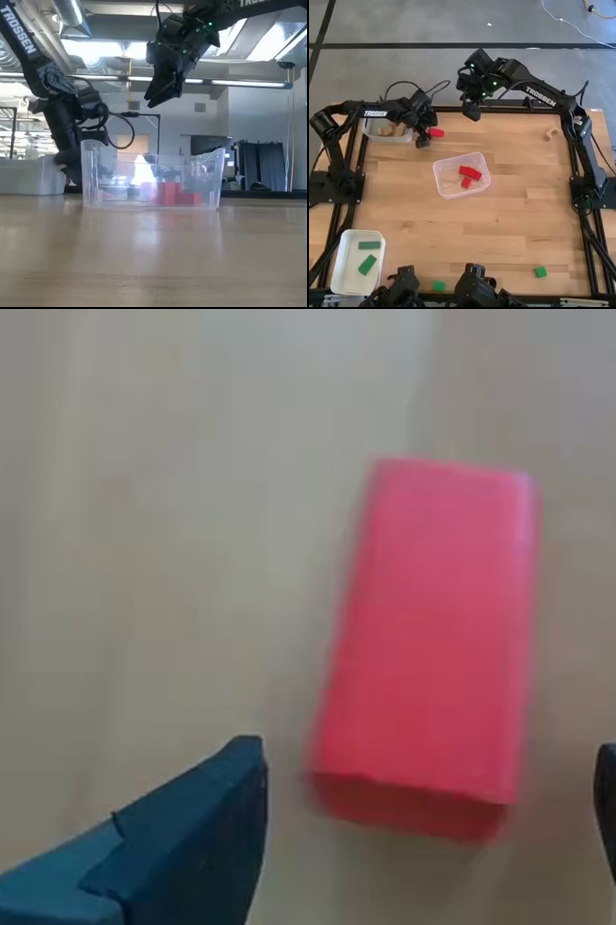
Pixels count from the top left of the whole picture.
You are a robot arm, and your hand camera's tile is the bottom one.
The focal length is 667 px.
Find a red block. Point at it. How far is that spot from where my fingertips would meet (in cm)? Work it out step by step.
Where the fingertips would meet: pixel (431, 770), depth ≈ 11.0 cm
Red block: pixel (430, 648), depth ≈ 10.2 cm
Ahead = object depth - fingertip depth = 10.2 - 11.0 = -0.8 cm
Right of the fingertips ≈ -0.1 cm
Down from the fingertips ≈ -2.0 cm
Straight-line distance = √(ahead² + right² + down²) = √((-0.8)² + (-0.1)² + (-2.0)²) = 2.2 cm
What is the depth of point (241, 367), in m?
0.126
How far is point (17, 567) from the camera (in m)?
0.126
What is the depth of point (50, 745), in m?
0.123
